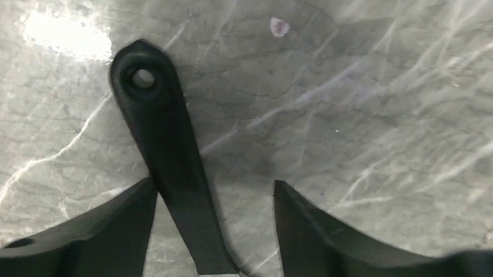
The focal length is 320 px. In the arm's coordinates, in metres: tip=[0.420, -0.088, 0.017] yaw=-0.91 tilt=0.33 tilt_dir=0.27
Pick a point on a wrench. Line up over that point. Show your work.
Wrench: pixel (143, 75)
Where the gripper would land: (213, 179)
Error right in the image: about -0.026 m
Error up in the image: about 0.053 m
Image right, in the arm's axes = (cos(yaw), sin(yaw)) = (cos(-0.91), sin(-0.91)) = (0.614, -0.790)
Image up, in the arm's axes = (-sin(yaw), cos(yaw)) = (0.790, 0.614)
Move = error right * image right + error up * image up = -0.026 * (0.614, -0.790) + 0.053 * (0.790, 0.614) = (0.026, 0.053) m
Target = tip + move = (0.420, -0.088) + (0.026, 0.053) = (0.446, -0.035) m
Length of the move = sqrt(0.026^2 + 0.053^2) = 0.059 m
Lined up to begin with (within 0.02 m)? 0.059 >= 0.02, so no
